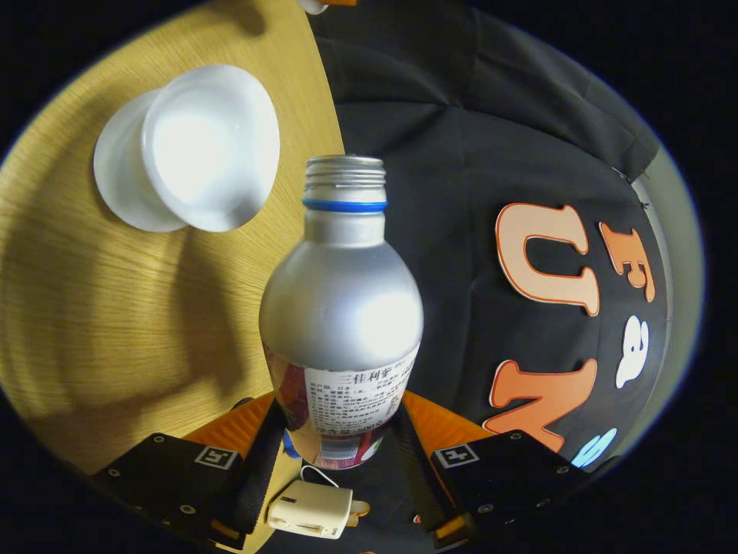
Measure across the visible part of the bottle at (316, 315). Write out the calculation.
Actual size ≈ 5.8 cm
Edges: (260, 327), (419, 294)
Apparent size = √((419 - 260)² + (327 - 294)²) = 162 px
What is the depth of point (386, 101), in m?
0.58
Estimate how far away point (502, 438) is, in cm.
6.2
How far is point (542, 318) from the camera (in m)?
0.36
